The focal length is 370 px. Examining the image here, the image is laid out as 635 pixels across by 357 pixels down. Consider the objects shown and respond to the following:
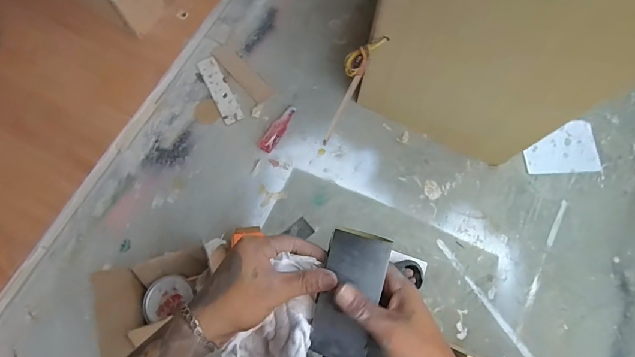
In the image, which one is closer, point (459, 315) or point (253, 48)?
point (459, 315)

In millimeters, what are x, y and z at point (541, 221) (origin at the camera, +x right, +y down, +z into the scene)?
(813, 154, 1333)

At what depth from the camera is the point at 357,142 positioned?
4.572 feet

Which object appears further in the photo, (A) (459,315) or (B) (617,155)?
(B) (617,155)

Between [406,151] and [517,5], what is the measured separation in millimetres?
631

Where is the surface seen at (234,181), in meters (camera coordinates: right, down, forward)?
(-0.295, 0.008, 1.354)

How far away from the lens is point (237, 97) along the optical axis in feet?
4.686

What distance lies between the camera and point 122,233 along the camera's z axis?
1.334 meters

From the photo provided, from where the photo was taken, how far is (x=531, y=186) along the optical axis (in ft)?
4.461

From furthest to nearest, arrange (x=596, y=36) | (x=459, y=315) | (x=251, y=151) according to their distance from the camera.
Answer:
(x=251, y=151) → (x=459, y=315) → (x=596, y=36)

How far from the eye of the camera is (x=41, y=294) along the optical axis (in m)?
1.251

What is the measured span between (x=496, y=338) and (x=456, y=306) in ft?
0.499

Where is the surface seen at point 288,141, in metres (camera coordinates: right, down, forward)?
(-0.104, -0.137, 1.376)

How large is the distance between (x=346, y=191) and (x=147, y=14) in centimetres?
95.6

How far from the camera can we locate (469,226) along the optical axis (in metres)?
1.304

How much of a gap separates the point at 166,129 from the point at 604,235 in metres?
1.637

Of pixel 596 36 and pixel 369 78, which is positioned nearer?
pixel 596 36

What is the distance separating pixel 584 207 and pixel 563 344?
0.484 meters

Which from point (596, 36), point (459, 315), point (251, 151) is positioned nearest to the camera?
point (596, 36)

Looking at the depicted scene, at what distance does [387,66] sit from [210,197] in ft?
2.514

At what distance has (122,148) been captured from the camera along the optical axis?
1333 mm

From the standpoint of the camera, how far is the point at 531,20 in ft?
2.778

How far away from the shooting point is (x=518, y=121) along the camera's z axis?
99.4 centimetres
